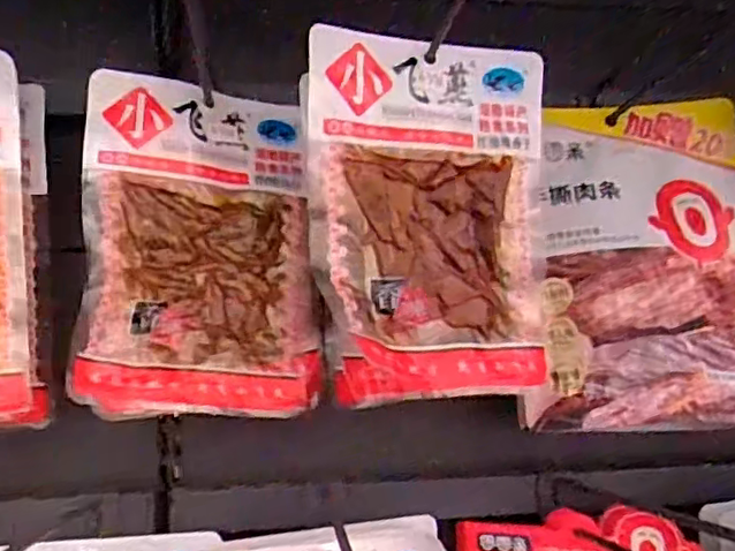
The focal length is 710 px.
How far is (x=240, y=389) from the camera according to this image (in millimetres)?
454

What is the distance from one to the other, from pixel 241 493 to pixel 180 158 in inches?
9.72

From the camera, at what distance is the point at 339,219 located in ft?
1.331

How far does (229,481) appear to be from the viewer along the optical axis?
1.713 ft

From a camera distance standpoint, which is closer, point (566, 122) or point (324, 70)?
point (324, 70)

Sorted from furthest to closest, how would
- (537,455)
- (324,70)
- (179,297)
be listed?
(537,455)
(179,297)
(324,70)

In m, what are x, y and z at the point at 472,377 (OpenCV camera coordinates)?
(0.060, 0.058, 0.404)

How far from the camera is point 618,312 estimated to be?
0.482 meters

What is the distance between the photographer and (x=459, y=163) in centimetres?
42.7

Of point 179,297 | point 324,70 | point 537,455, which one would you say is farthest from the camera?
point 537,455

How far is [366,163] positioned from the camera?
41.3cm

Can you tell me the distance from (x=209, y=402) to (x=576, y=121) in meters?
0.335

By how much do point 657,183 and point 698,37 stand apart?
0.342 feet

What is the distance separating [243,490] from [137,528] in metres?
0.079

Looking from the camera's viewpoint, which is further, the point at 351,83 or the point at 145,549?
the point at 145,549

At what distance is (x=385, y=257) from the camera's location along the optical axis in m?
0.409

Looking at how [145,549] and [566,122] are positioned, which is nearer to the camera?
[145,549]

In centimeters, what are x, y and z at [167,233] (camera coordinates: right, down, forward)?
(-12.7, -2.7, 44.9)

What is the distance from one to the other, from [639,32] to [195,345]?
0.379 m

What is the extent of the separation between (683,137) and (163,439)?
1.470 feet

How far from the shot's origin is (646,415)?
1.488 ft

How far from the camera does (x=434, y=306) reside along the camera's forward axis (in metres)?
0.412

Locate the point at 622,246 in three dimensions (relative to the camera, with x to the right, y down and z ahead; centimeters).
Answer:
(18.1, -2.1, 50.2)
